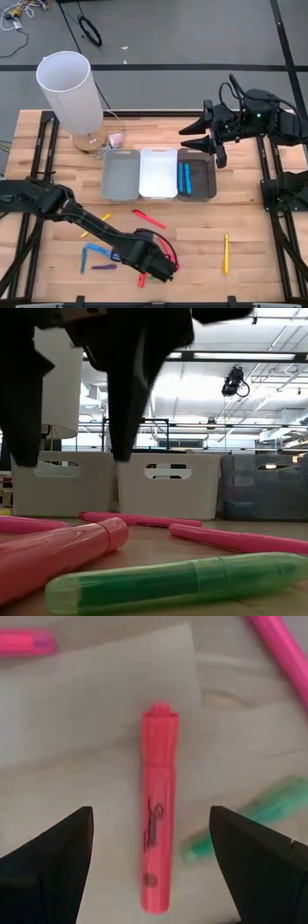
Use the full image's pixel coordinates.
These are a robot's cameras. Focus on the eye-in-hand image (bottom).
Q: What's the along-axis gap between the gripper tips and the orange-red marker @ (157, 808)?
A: 3.1 cm.
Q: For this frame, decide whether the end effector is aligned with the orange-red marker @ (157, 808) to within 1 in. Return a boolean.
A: true
